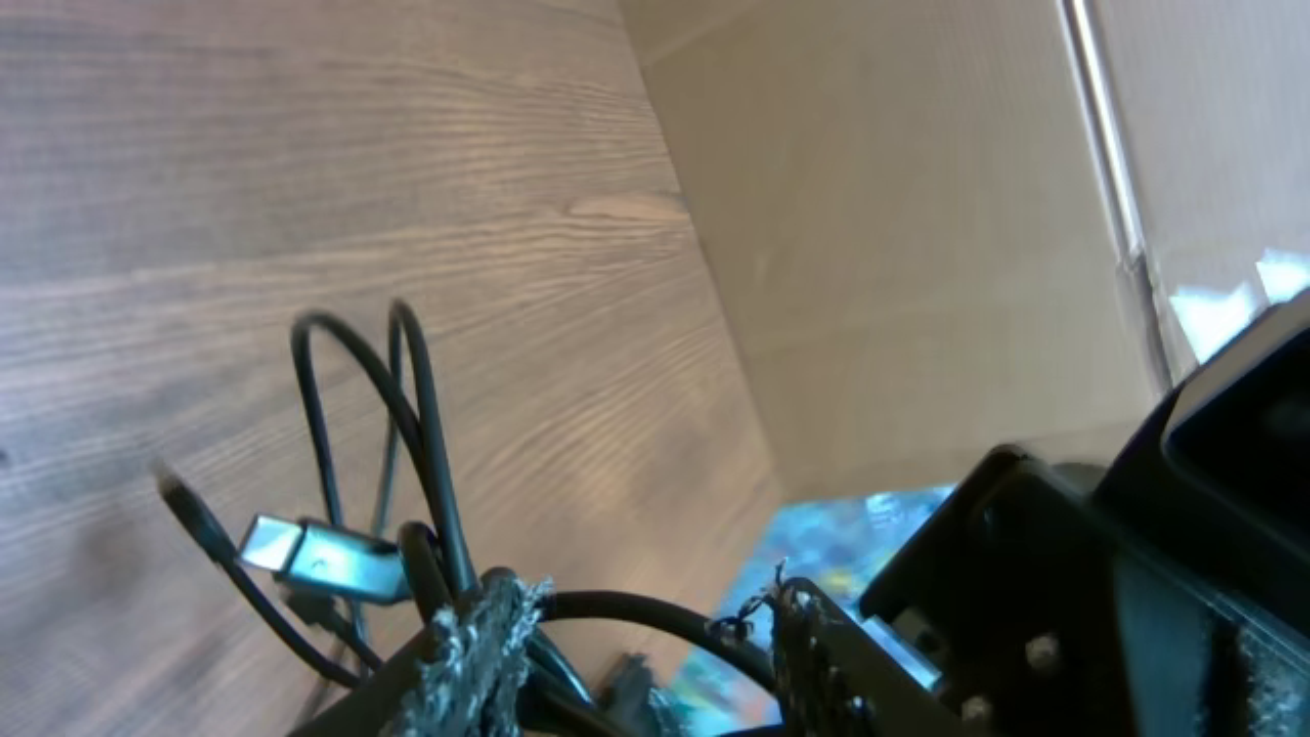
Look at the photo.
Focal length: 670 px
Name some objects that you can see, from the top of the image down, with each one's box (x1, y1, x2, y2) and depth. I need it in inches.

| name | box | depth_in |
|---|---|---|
| cardboard box | [624, 0, 1159, 497] | 28.9 |
| cardboard box | [1091, 0, 1310, 379] | 23.3 |

